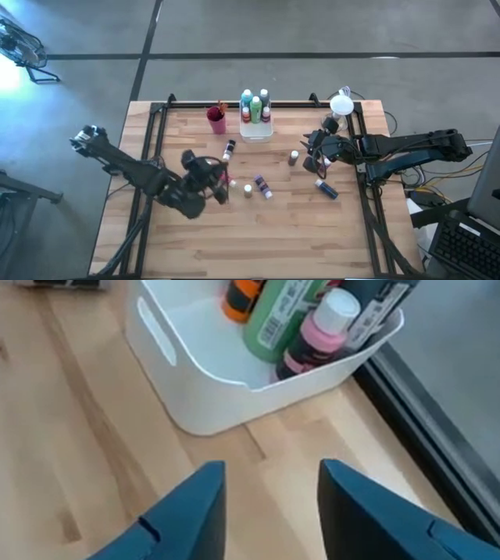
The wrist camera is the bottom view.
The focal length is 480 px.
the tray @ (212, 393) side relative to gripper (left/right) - left
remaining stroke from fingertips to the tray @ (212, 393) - 18.7cm
